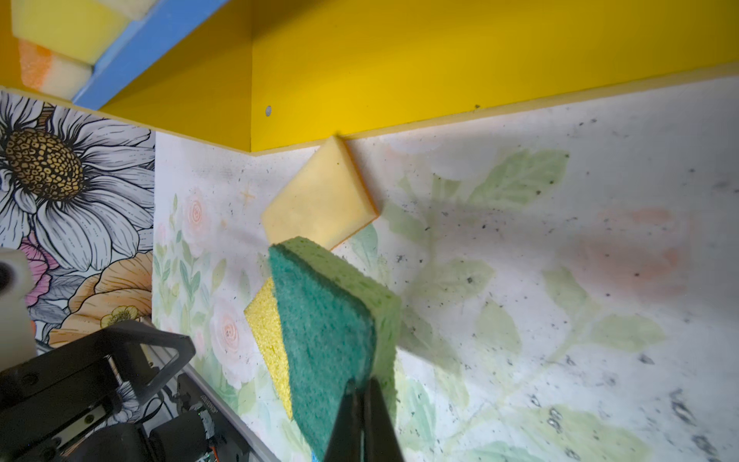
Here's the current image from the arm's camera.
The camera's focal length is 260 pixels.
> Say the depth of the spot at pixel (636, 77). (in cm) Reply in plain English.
The depth of the spot at pixel (636, 77) is 11.5 cm.
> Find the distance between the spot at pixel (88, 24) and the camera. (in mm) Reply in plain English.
Along the camera's viewing axis, the spot at pixel (88, 24) is 103 mm out.
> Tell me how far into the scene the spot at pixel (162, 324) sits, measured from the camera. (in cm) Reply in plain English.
The camera is separated from the spot at pixel (162, 324) by 49.1 cm.
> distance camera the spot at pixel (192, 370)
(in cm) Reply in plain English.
The depth of the spot at pixel (192, 370) is 41.9 cm.
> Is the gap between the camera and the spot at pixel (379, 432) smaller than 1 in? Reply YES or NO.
NO.
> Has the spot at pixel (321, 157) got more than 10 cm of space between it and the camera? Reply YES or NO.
YES.
